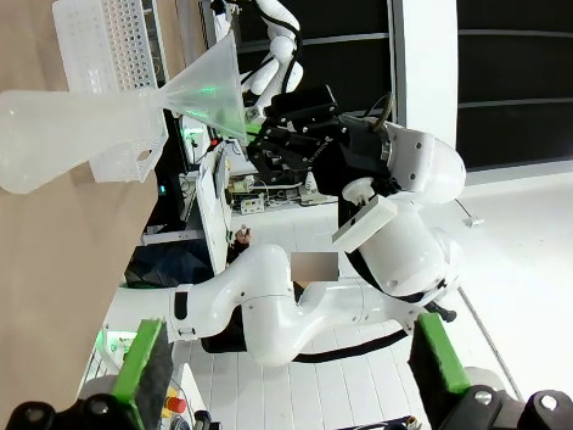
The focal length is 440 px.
Judging by depth only, is the spot at pixel <49, 197> nearer to the viewer than the translucent conical flask at <51, 137>? Return a boolean.
Answer:
False
Along the viewing direction, how far away is the spot at pixel <549, 100>? Round it. Spell it out.
Answer:
Fourteen feet
Work out how far the spot at pixel <503, 183> is from the camera's viewpoint. Round it. Spell it out.
Answer:
Fifteen feet
Now determine: the spot at pixel <354, 172> or the spot at pixel <471, 269>, which is farther from the camera?
Answer:
The spot at pixel <471, 269>
The spot at pixel <442, 15> and the spot at pixel <537, 101>: which of them is farther from the lens?
Answer:
The spot at pixel <537, 101>
Estimate the real-world distance between the spot at pixel <503, 183> and the translucent conical flask at <51, 137>. Round it. Spell it out.
Answer:
Seventeen feet
How far is the spot at pixel <471, 269> located from the spot at pixel <549, 100>? Round it. Spell it out.
Answer:
Eight feet
